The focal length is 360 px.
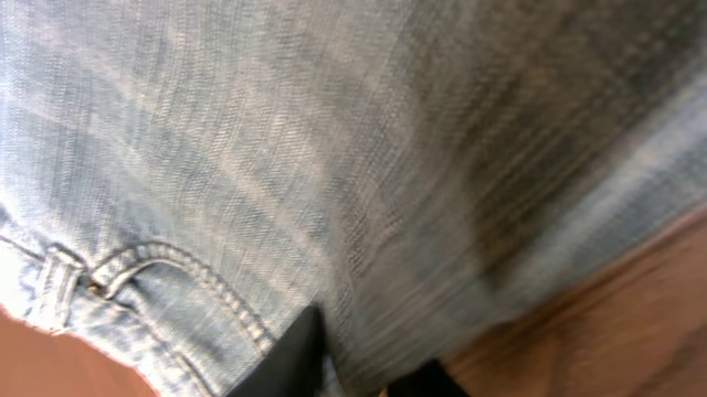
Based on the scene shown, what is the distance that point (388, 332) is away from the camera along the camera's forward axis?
8.3 centimetres
